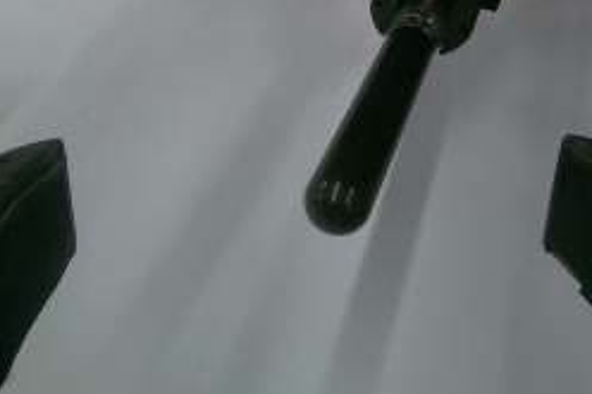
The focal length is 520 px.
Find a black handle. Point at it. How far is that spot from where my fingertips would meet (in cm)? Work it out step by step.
Where the fingertips would meet: at (302, 158), depth ≈ 11.4 cm
Black handle: at (344, 187), depth ≈ 12.0 cm
Forward = object depth - fingertip depth = 12.0 - 11.4 = 0.6 cm
Right of the fingertips ≈ 1.0 cm
Down from the fingertips ≈ 0.7 cm
Distance = √(forward² + right² + down²) = √(0.6² + 1.0² + 0.7²) = 1.4 cm
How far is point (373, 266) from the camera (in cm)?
20.1
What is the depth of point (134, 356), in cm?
18.1
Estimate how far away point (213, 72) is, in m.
0.260
